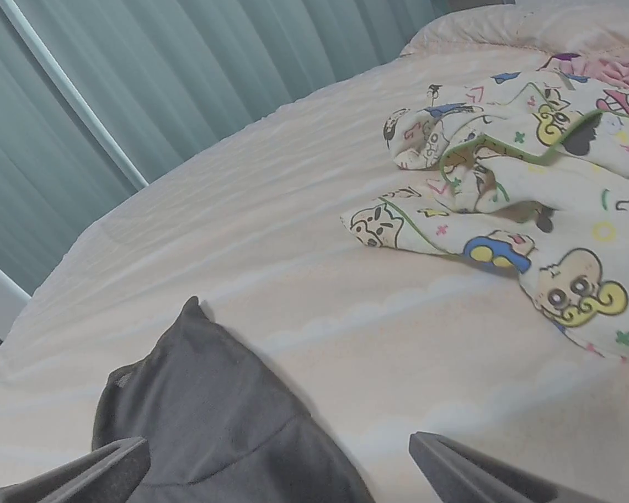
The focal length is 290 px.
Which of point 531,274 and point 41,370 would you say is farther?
point 41,370

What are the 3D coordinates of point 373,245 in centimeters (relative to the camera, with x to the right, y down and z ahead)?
(4.6, -0.5, 22.5)

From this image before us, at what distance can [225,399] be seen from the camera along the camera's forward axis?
150 millimetres

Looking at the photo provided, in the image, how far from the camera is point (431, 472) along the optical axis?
0.236ft

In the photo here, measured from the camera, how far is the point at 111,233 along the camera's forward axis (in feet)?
2.357

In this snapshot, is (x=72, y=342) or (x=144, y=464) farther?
(x=72, y=342)

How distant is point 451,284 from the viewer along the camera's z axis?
6.78 inches

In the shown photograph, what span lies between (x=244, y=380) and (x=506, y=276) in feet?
0.561

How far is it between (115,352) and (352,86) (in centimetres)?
82.6

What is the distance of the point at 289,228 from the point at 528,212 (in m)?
0.210

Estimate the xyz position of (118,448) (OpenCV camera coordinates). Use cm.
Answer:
(-5.9, 5.9, 6.1)

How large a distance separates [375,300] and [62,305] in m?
0.653

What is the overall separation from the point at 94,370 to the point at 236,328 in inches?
7.89

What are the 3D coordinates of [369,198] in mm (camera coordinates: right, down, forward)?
(53, -51, 280)

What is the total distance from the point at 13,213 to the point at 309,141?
201.8 centimetres

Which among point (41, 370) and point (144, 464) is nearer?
point (144, 464)

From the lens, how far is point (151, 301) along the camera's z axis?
0.986 ft

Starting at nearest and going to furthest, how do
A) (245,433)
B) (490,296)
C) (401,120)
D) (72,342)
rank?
1. (245,433)
2. (490,296)
3. (401,120)
4. (72,342)

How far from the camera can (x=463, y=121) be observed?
0.218 metres

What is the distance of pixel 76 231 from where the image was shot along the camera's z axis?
1.430 metres

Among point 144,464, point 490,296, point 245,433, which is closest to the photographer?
point 144,464

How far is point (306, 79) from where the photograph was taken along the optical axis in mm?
1205

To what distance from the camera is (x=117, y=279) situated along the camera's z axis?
0.409 metres
